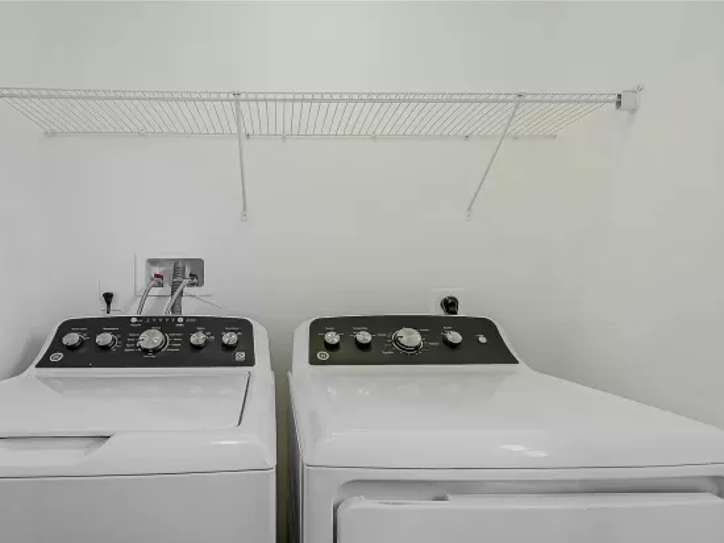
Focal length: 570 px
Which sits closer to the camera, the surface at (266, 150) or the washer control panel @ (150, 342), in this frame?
The washer control panel @ (150, 342)
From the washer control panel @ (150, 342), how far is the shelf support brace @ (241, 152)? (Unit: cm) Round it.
Approximately 56 centimetres
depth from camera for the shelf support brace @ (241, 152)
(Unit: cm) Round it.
Approximately 152 centimetres
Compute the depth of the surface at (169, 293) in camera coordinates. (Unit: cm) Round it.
Approximately 169 centimetres
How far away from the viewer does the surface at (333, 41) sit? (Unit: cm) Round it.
Approximately 171 centimetres
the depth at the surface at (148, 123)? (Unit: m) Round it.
Approximately 1.71 metres
